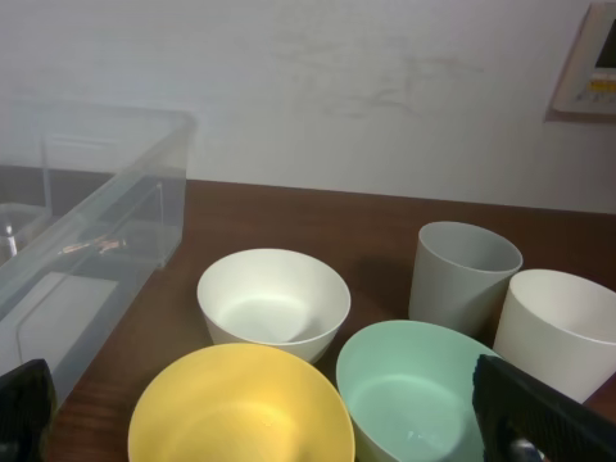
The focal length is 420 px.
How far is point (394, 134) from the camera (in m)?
0.569
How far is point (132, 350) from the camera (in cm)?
32.7
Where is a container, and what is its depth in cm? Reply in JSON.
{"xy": [17, 194], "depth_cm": 50.3}
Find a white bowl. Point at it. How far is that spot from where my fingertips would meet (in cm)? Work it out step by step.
Where the fingertips would meet: at (253, 382), depth ≈ 9.5 cm
White bowl: at (273, 295), depth ≈ 38.0 cm
Ahead = object depth − fingertip depth = 38.0 − 9.5 = 28.5 cm
Right of the fingertips ≈ 1.8 cm
Down from the fingertips ≈ 2.6 cm
Distance = √(ahead² + right² + down²) = √(28.5² + 1.8² + 2.6²) = 28.7 cm
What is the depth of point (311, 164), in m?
0.602
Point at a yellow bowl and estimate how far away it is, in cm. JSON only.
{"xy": [239, 404], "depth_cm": 27.9}
